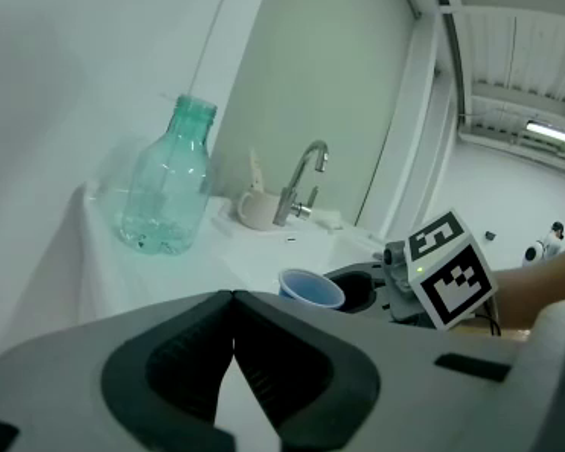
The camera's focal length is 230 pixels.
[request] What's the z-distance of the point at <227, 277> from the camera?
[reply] 35.7 cm
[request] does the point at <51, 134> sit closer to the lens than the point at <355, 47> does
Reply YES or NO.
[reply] YES
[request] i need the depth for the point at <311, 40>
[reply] 72.4 cm
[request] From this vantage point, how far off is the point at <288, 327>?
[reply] 8.0 cm
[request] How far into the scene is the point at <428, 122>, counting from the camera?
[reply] 235.4 cm
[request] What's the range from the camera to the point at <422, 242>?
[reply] 21.7 cm
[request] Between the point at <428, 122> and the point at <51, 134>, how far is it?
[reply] 313.9 cm
